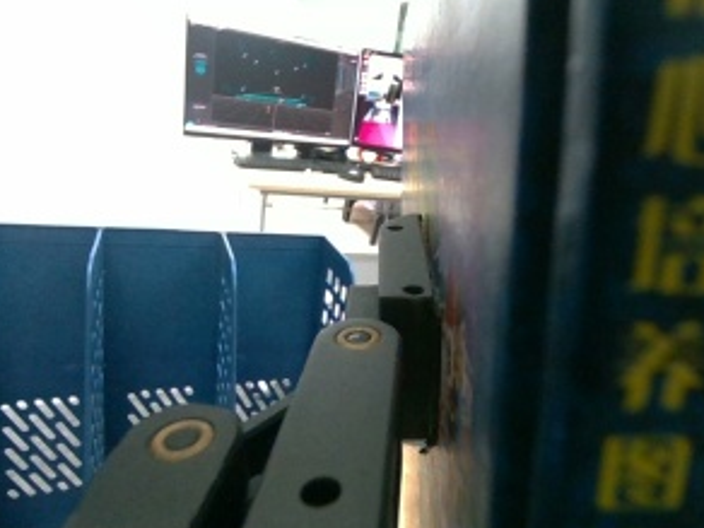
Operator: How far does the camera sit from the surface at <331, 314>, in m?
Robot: 0.43 m
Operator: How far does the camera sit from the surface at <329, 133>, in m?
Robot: 1.97 m
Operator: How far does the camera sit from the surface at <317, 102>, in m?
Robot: 1.91 m
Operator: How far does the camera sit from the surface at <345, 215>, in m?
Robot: 4.24 m
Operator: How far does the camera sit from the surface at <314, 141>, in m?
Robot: 1.95 m
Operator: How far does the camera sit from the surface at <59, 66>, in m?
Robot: 1.96 m
